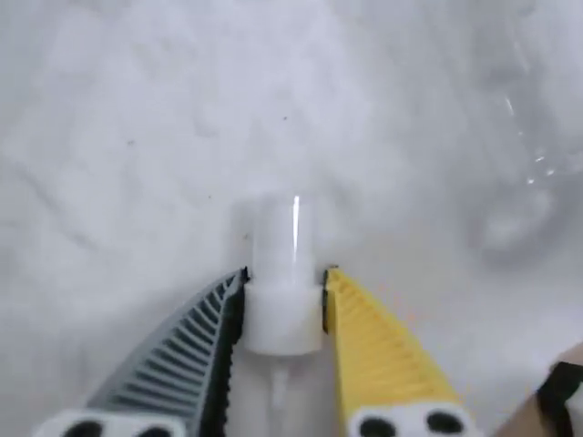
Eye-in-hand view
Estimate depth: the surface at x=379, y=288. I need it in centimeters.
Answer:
14 centimeters
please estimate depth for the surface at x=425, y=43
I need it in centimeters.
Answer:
14 centimeters
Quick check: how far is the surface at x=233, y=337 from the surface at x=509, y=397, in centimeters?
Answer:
10 centimeters
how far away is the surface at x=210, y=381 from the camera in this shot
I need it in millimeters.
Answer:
87 millimeters
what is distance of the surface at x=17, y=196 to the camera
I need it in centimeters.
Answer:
12 centimeters
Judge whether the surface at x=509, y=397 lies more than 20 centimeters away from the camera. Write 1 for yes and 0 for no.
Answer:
0
